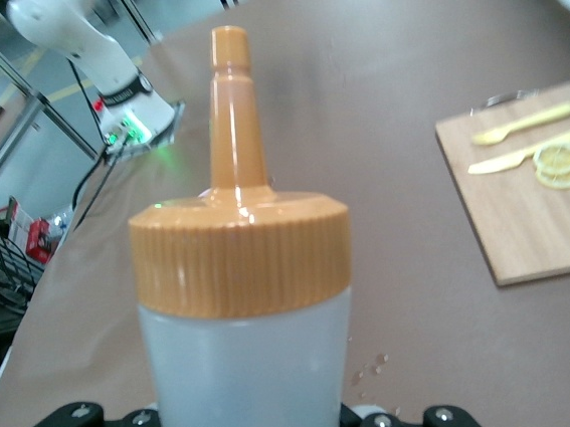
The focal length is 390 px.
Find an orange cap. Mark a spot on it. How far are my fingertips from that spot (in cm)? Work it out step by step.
Where the fingertips would meet: pixel (272, 384), depth ≈ 16.4 cm
Orange cap: pixel (245, 250), depth ≈ 8.3 cm
Ahead = object depth - fingertip depth = 8.3 - 16.4 = -8.1 cm
Right of the fingertips ≈ 0.0 cm
Down from the fingertips ≈ -5.8 cm
Straight-line distance = sqrt(ahead^2 + right^2 + down^2) = sqrt((-8.1)^2 + 0.0^2 + (-5.8)^2) = 10.0 cm
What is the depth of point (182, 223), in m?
0.082
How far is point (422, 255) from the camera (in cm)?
56.9
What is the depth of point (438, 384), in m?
0.461
